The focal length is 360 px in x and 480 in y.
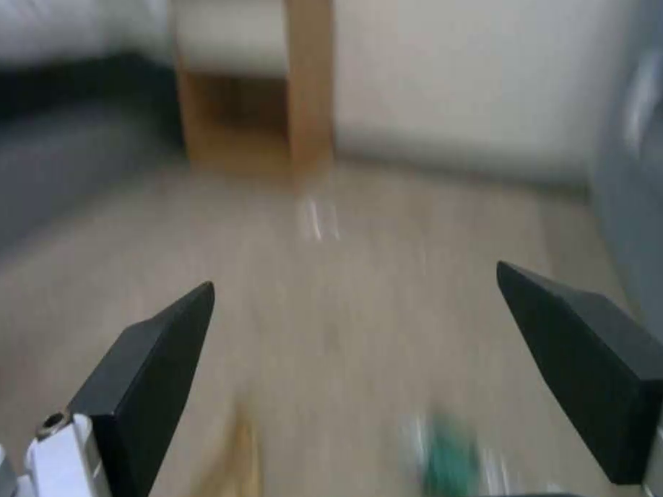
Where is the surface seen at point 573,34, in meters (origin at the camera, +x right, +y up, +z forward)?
(0.666, 0.443, 0.970)

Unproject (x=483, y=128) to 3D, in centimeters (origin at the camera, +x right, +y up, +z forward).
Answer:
(48.2, 28.7, 112.5)

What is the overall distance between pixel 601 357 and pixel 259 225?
0.897m

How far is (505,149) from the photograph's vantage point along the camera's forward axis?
112.1 centimetres

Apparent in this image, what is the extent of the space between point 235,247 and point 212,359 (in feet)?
1.005

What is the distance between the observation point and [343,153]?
4.336 feet

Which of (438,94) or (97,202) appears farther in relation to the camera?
(438,94)

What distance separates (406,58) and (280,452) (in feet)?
3.278

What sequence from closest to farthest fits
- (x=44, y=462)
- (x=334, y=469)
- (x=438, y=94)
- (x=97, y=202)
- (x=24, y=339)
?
(x=44, y=462), (x=334, y=469), (x=24, y=339), (x=97, y=202), (x=438, y=94)

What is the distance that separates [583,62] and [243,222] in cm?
99.7

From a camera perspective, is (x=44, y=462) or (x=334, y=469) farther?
(x=334, y=469)

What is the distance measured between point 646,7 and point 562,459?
830 mm

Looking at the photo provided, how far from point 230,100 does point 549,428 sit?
3.922 ft

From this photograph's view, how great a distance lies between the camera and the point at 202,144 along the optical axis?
119.2cm

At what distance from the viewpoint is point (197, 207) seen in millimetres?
1012

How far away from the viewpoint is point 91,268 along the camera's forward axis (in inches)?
30.33

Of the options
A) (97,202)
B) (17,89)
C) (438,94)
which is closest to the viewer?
(17,89)

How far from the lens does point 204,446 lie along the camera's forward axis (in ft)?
1.503

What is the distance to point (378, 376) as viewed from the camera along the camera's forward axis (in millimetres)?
552

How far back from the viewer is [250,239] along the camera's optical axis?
34.59 inches

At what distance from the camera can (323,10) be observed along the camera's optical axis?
1.074 meters

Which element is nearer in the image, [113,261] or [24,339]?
[24,339]

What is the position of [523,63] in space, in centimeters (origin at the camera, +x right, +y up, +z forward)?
(56.3, 40.7, 103.1)
